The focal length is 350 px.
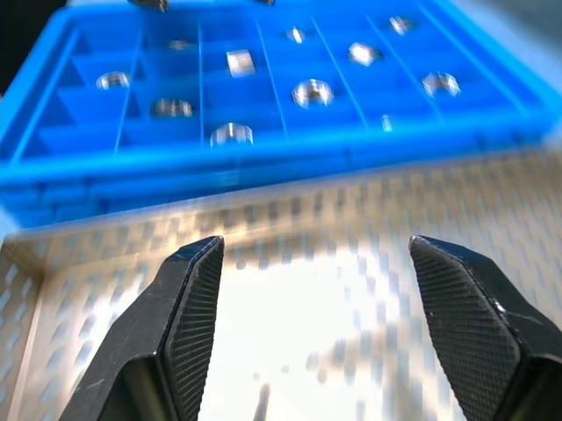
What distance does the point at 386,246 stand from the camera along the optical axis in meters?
0.219

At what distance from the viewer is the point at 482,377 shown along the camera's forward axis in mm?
67

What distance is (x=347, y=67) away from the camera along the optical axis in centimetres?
27.9

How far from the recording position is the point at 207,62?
29.2 centimetres

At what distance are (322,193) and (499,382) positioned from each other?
0.505 feet

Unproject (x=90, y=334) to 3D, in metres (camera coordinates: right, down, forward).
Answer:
(-0.095, 0.063, 0.178)

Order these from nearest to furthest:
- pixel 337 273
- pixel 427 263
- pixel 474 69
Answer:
pixel 427 263
pixel 337 273
pixel 474 69

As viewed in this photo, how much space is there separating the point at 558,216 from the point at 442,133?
4.35 inches

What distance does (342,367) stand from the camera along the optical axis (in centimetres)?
17.3

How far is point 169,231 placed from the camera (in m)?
0.199

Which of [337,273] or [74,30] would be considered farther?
[74,30]

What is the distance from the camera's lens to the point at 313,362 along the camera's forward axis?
0.572ft

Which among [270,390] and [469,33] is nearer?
[270,390]

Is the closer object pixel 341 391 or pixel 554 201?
pixel 341 391

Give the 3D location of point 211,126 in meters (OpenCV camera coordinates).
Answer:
(-0.045, -0.060, 0.246)

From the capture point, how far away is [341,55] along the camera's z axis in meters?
0.305

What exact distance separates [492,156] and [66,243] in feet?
0.871

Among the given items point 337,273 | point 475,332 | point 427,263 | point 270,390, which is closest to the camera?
point 475,332

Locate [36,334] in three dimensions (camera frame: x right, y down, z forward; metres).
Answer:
(-0.122, 0.063, 0.177)

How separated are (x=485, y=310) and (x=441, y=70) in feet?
0.930

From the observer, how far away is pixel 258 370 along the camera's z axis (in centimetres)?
17.0

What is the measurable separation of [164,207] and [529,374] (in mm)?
188

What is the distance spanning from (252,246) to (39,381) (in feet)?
0.409
